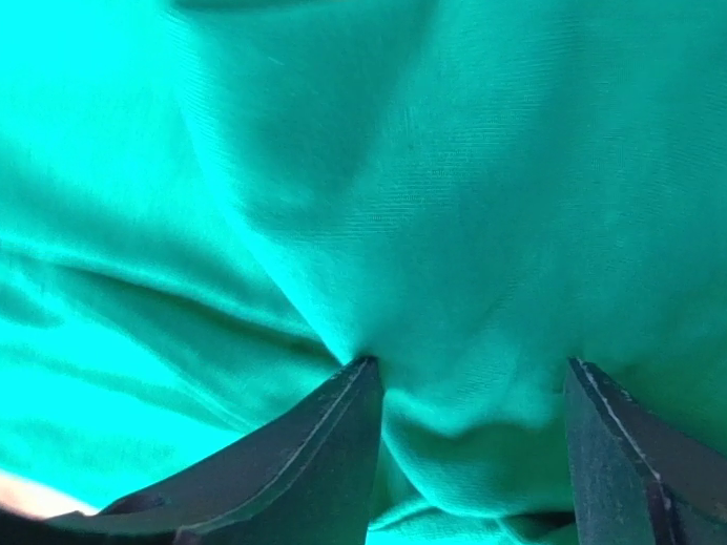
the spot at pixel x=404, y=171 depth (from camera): 141 millimetres
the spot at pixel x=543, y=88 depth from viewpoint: 124 millimetres
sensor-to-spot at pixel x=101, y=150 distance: 191 millimetres
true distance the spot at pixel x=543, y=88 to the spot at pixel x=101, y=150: 121 millimetres
